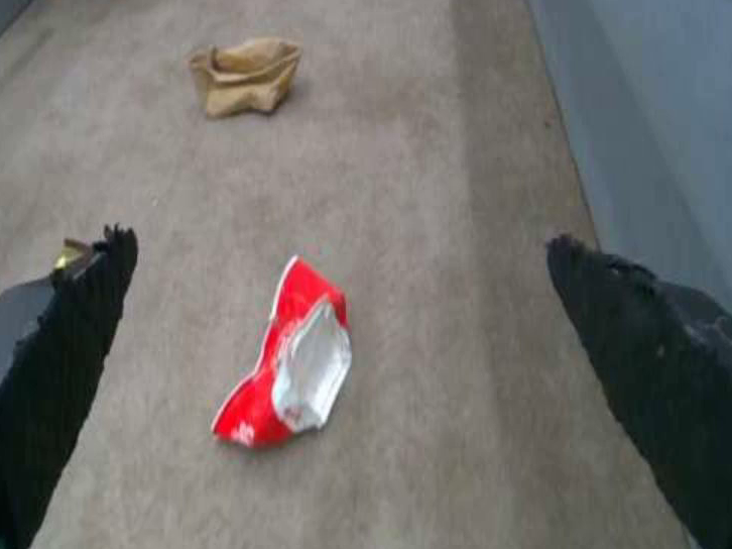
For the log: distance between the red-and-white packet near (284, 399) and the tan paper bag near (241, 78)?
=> It's about 19 inches.
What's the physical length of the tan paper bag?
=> around 7 inches
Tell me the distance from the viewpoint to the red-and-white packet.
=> 17 inches from the camera.
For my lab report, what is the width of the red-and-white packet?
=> That'd be about 3 inches.
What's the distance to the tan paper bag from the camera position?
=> 32 inches or so.
